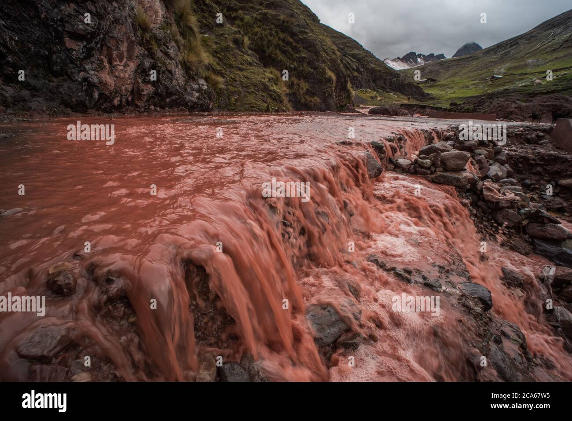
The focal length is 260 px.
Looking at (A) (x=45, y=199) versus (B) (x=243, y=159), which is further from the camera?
(B) (x=243, y=159)

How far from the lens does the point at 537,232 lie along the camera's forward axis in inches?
229

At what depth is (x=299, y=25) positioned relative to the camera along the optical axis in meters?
21.6

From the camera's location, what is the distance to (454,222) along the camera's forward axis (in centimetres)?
575

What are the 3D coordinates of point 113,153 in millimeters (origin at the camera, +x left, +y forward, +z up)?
(2830, 4195, 937)

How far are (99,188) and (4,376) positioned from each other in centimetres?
208

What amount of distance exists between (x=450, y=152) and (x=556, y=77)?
182 ft

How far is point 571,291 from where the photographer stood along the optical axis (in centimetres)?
465

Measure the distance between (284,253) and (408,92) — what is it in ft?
268

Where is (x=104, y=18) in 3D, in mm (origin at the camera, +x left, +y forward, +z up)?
(5166, 7305, 5474)

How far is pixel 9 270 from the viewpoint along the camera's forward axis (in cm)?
167

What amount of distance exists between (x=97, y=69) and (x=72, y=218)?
726cm

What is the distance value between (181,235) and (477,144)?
1262cm

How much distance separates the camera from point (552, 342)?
378 cm

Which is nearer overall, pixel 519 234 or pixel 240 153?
pixel 240 153

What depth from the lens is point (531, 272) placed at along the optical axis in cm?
495

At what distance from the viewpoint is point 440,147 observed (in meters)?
7.80

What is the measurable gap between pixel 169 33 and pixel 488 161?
13034mm

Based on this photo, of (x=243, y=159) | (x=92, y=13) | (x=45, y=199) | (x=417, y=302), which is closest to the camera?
(x=45, y=199)

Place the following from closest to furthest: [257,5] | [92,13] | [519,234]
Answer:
[519,234] → [92,13] → [257,5]

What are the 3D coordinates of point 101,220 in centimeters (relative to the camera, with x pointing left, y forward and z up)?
(164, 229, -9)

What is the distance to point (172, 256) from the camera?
2.01m
